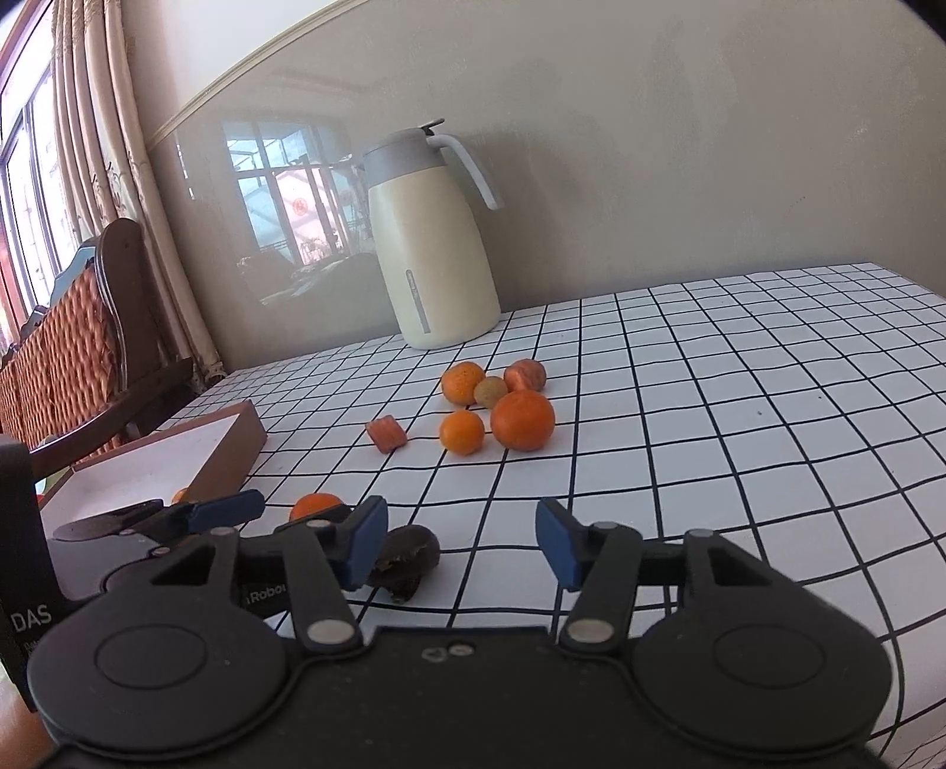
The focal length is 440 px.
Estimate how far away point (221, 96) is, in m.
0.563
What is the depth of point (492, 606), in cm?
18.1
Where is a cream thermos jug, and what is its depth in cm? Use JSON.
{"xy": [428, 244], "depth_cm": 47.9}
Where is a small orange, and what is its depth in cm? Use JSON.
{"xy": [461, 433], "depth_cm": 29.3}
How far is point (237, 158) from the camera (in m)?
0.617
